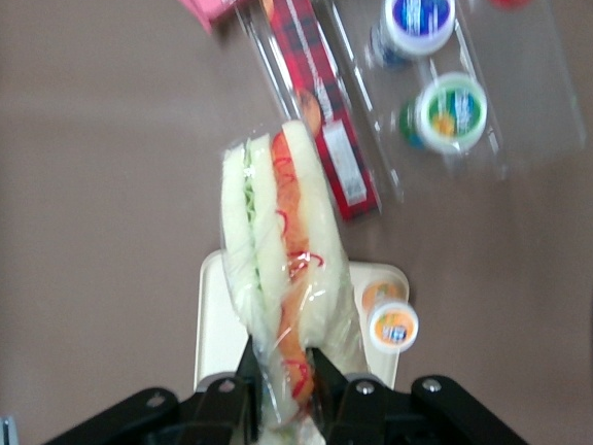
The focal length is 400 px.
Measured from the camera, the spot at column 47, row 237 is 515 millimeters away.
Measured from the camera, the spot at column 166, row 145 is 489 millimeters away.
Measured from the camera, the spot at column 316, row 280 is 150 millimeters away.
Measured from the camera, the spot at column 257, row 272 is 151 millimeters away.
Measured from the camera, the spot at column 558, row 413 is 538 millimeters away.
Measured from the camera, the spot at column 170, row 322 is 531 millimeters away.
